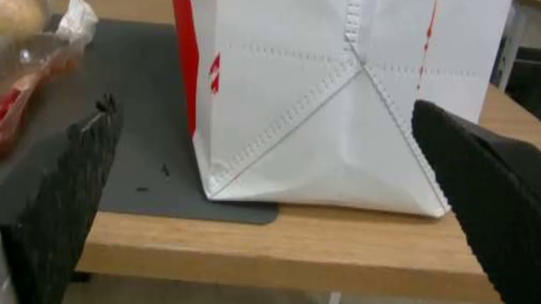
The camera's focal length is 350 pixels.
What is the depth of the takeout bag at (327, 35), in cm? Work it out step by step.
Real span ≈ 24.1 cm
Endpoints: (178, 35), (500, 35)
Span in pixels = 500 - 178 = 322 px
Distance = focal length * real span / span in pixels = 350 * 24.1 / 322 = 26.2 cm
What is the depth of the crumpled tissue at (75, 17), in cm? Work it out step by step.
Real span ≈ 4.6 cm
Endpoints: (64, 14), (96, 25)
Span in pixels = sqrt((96 - 64)^2 + (25 - 14)^2) = 34 px
Distance = focal length * real span / span in pixels = 350 * 4.6 / 34 = 47.4 cm
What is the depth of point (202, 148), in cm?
29.3
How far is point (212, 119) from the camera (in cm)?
27.2
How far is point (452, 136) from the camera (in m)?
0.101
